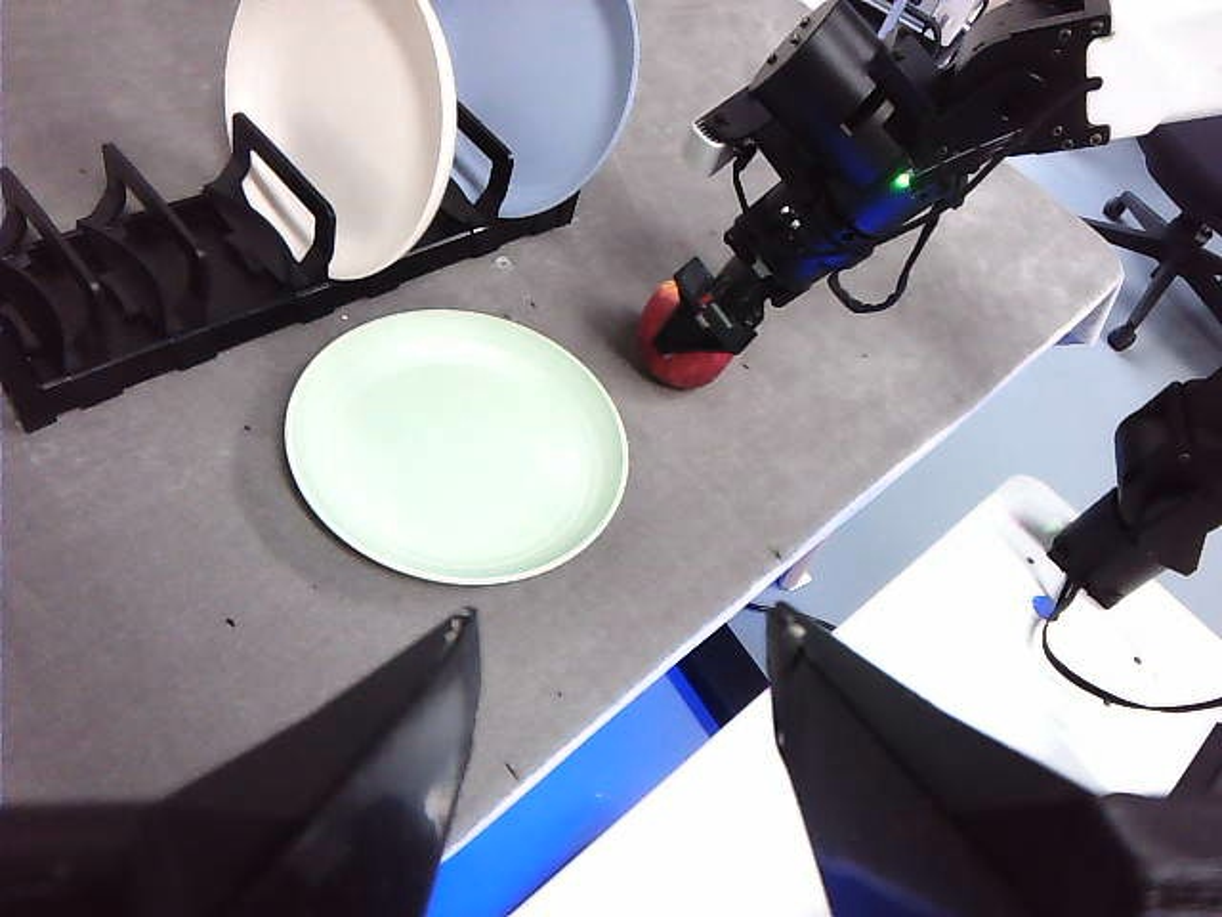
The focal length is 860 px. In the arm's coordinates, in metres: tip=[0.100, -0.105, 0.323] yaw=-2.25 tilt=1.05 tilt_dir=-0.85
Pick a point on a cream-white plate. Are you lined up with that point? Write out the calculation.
Cream-white plate: pixel (455, 444)
Where the gripper would land, going straight down: below the image
Offset right in the image ≈ -0.020 m
Offset up in the image ≈ 0.275 m
Image right, in the arm's axes = (cos(yaw), sin(yaw)) = (cos(-2.25), sin(-2.25)) = (-0.628, -0.778)
Image up, in the arm's axes = (-sin(yaw), cos(yaw)) = (0.778, -0.628)
Move = offset right × image right + offset up × image up = -0.020 × (-0.628, -0.778) + 0.275 × (0.778, -0.628) = (0.227, -0.157) m
New position = tip + move = (0.100, -0.105) + (0.227, -0.157) = (0.327, -0.262) m
Length of the move = √(0.227² + (-0.157)²) = 0.276 m
Lined up (within 0.02 m)? 0.276 ≥ 0.02, so no
